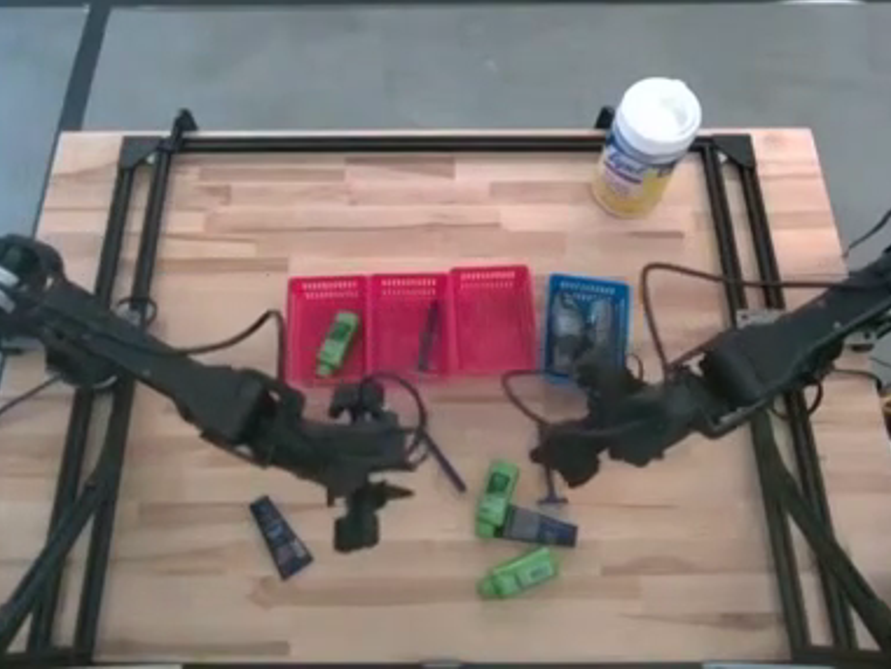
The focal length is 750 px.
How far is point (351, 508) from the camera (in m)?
0.776
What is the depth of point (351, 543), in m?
0.757
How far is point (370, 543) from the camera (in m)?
0.755
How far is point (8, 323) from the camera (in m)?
0.655
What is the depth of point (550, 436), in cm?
75.9
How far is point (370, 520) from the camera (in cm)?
76.4
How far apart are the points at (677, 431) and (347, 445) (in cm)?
30.4
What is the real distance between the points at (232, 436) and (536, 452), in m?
0.340
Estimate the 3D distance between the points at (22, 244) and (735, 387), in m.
0.673
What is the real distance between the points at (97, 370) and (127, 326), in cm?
29.0
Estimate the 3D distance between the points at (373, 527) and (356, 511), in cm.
2.4
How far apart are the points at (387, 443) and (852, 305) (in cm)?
45.8
